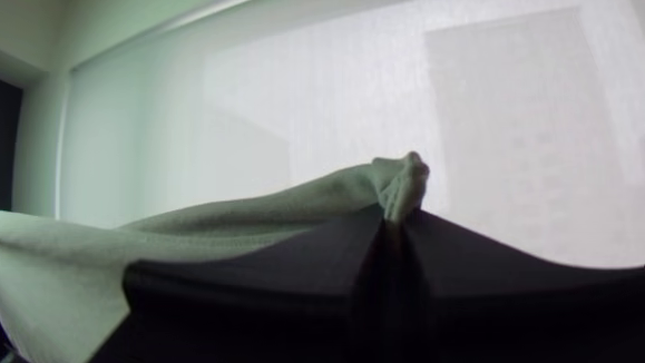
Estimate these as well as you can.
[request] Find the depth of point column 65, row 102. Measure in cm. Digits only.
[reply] 113.8
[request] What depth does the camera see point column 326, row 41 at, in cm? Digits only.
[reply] 74.4
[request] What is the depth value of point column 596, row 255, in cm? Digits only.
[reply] 52.2
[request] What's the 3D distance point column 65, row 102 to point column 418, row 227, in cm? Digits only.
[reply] 145.1
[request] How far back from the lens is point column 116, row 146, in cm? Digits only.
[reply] 97.5
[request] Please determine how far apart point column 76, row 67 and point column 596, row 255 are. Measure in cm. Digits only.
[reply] 156.2
